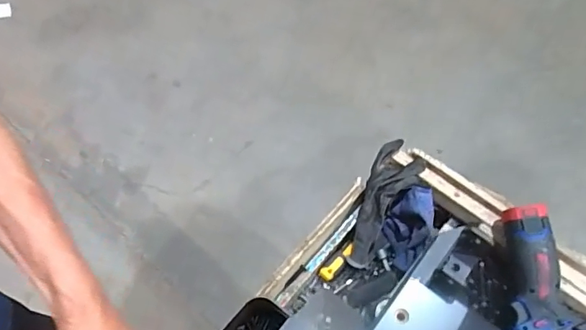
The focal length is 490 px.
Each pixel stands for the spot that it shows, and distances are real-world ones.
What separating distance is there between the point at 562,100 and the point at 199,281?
1.217 meters

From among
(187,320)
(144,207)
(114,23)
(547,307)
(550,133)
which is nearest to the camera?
(547,307)

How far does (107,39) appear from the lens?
5.287ft

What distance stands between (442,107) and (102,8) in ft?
3.835

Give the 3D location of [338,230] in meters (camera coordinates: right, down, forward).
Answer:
(0.065, 0.093, 0.691)

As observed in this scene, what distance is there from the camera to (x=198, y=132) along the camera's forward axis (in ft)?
4.911

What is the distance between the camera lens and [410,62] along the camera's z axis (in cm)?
165.9

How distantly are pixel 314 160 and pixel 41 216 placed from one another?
113.7 centimetres

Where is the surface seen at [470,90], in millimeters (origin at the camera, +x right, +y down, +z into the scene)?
(585, -244, 1604)

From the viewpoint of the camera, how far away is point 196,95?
154.0 cm

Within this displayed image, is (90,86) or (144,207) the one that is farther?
(90,86)

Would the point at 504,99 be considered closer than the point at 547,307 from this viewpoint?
No

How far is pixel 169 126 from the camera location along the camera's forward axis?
151.2cm

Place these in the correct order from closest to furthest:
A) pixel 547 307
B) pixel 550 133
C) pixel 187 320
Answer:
pixel 547 307 → pixel 187 320 → pixel 550 133

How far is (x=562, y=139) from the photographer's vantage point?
4.719ft

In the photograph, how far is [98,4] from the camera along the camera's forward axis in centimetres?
163.2

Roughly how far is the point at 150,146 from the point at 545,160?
3.849 ft

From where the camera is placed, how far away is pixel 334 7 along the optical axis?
173.2 cm

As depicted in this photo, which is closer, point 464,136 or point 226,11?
point 464,136

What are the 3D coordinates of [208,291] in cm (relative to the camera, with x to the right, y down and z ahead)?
(-21.3, 31.8, 122.6)

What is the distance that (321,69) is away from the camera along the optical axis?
166.8 centimetres

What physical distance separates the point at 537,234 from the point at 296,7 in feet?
4.395

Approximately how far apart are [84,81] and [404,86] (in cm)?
104.6
